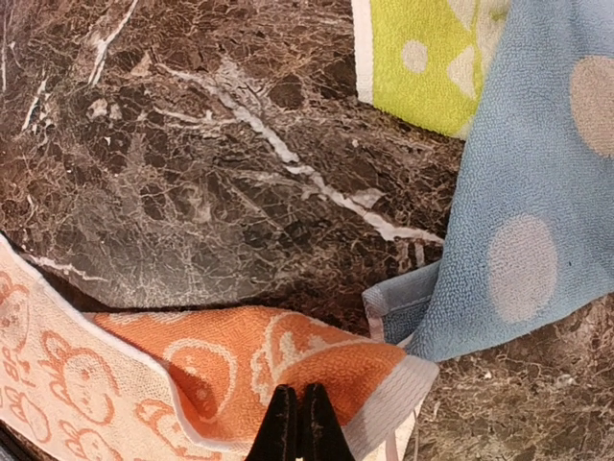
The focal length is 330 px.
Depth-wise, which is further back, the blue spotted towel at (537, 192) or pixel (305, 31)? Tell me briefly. It's pixel (305, 31).
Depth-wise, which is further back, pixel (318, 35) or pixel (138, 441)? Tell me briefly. It's pixel (138, 441).
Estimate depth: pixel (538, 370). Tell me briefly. The camera is 5.2 inches from pixel (538, 370).
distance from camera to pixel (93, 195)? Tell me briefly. About 6.3 inches.
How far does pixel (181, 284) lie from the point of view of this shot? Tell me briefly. The camera is 6.1 inches from pixel (181, 284).
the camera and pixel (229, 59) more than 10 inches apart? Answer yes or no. no
